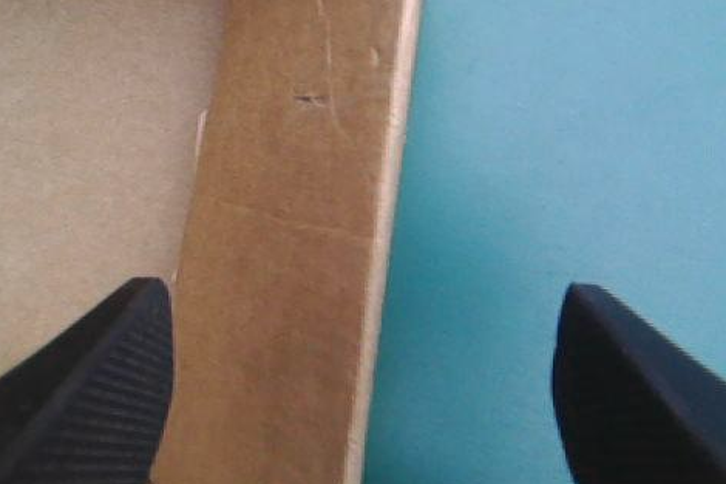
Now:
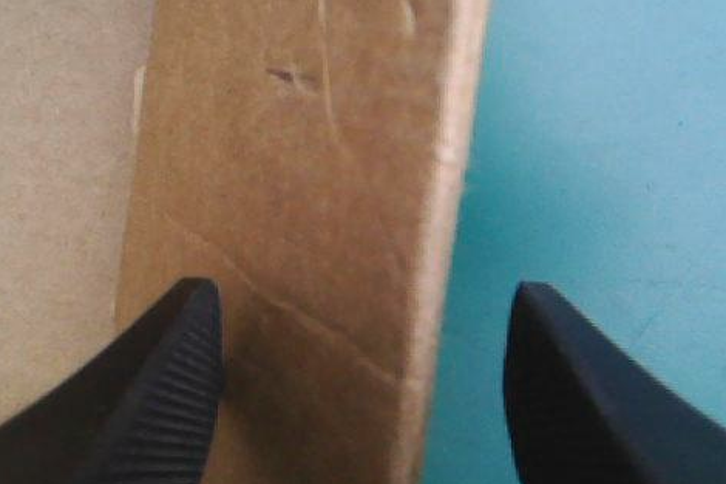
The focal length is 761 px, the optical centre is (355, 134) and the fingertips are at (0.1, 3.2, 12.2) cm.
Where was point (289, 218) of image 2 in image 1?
[308, 177]
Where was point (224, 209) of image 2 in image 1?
[265, 185]
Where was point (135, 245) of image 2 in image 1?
[195, 228]
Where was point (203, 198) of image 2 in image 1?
[250, 183]
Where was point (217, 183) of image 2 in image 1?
[260, 170]
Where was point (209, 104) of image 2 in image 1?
[255, 124]
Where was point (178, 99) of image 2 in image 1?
[232, 126]
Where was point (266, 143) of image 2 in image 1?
[294, 138]
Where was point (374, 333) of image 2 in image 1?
[357, 220]
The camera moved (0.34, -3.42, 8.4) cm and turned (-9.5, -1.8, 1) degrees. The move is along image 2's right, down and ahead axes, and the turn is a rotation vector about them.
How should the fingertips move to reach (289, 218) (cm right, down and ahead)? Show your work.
Match in image 1: (308, 177)
Lens distortion: small
With the camera's turn undone = (308, 177) rotated by (9.5, 1.8, -1) degrees = (332, 51)
Disparity in y = 51 - 218 = -167 px
Pixels from centre = 51 - 134 = -83 px
Depth = (focal length * move down - pixels from centre * move ahead) / disparity = (761 * (-3.42) - (-83) * 8.4) / (-167) = (-2602.62 - (-697.2)) / (-167) = -1905.42 / (-167) = 11.4 cm
Right of the camera = (x - centre x) * depth / focal length = (289 - 355) * 11.4 / 761 = -1.0 cm
Down from the camera = (y - centre y) * depth / focal length = (218 - 134) * 11.4 / 761 = 1.3 cm
From the fingertips = (right, down, depth) - fingertips = (-1.0, 1.3, 11.4) - (0.1, 3.2, 12.2) = (-1.1, -1.9, -0.8) cm
If I closed now, would that point be between the fingertips? no
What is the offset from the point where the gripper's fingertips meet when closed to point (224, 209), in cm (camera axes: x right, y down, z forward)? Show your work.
Match in image 1: (265, 185)
Lens distortion: small
With the camera's turn undone = (265, 185) rotated by (9.5, 1.8, -1) degrees = (289, 60)
Disparity in y = 60 - 209 = -149 px
Pixels from centre = 60 - 134 = -74 px
Depth = (focal length * move down - pixels from centre * move ahead) / disparity = (761 * (-3.42) - (-74) * 8.4) / (-149) = (-2602.62 - (-621.6)) / (-149) = -1981.02 / (-149) = 13.3 cm
Right of the camera = (x - centre x) * depth / focal length = (224 - 355) * 13.3 / 761 = -2.3 cm
Down from the camera = (y - centre y) * depth / focal length = (209 - 134) * 13.3 / 761 = 1.3 cm
From the fingertips = (right, down, depth) - fingertips = (-2.3, 1.3, 13.3) - (0.1, 3.2, 12.2) = (-2.4, -1.9, 1.1) cm
If I closed now, would that point be between the fingertips? no
